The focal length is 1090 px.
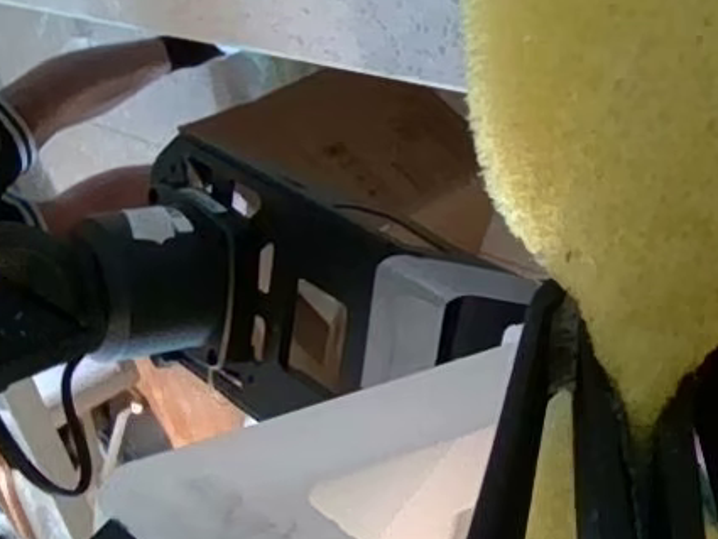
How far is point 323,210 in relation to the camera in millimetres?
602

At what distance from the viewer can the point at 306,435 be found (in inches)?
14.67

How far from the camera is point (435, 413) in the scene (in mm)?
397

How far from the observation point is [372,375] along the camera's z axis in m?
0.58

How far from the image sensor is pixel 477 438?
0.39 metres

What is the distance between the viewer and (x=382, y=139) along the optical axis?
1605mm

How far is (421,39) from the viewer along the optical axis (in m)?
0.45

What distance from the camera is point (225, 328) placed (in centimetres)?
66.4

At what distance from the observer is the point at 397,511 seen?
1.204ft
